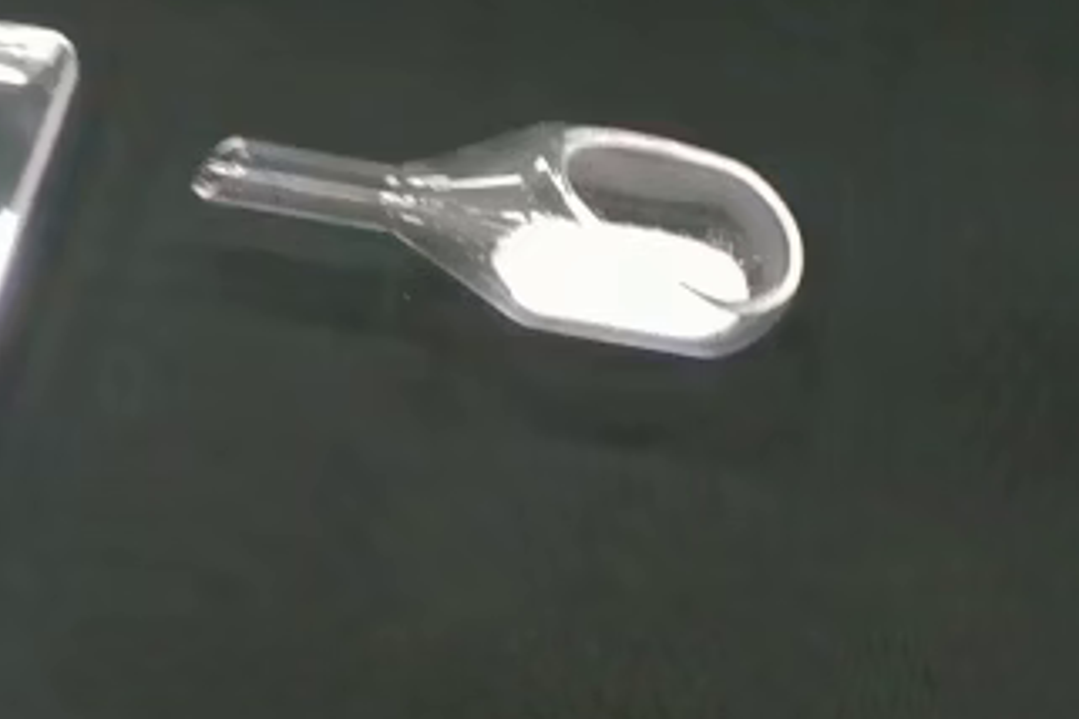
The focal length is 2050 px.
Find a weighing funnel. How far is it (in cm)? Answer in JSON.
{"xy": [593, 243], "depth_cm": 36.5}
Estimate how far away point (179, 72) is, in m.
0.39
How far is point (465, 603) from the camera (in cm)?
33.6
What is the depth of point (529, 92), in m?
0.39
